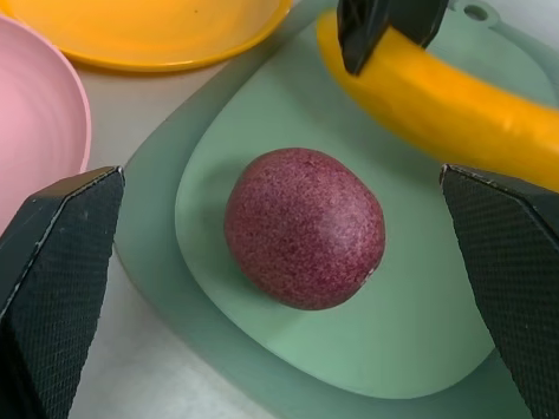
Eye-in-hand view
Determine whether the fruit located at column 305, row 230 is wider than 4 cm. Yes.
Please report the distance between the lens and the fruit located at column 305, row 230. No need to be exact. I'd say 15 cm.
